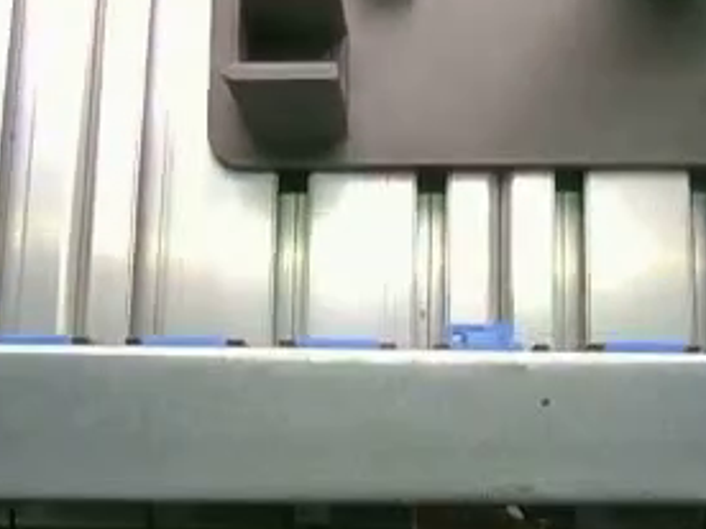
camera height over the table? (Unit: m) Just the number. 0.280
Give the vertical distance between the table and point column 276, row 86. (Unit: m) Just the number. 0.039
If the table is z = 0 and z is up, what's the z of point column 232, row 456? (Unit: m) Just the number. 0.169
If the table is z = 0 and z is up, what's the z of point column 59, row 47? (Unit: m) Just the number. 0.000
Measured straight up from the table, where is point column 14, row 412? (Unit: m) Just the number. 0.169
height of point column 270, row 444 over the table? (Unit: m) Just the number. 0.169
